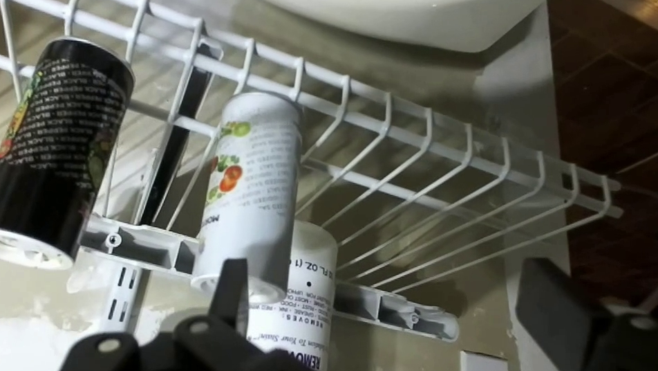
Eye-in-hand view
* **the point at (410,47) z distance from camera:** 80.3 centimetres.
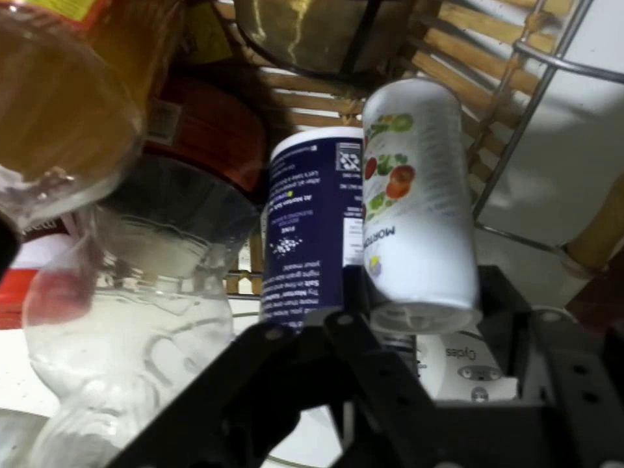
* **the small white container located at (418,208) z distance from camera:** 15.7 centimetres.
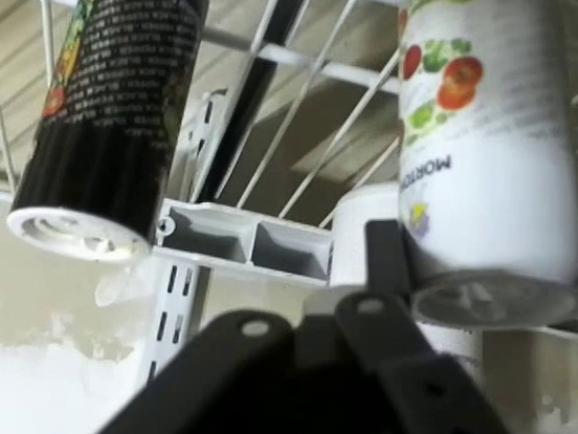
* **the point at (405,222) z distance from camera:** 16.0 centimetres.
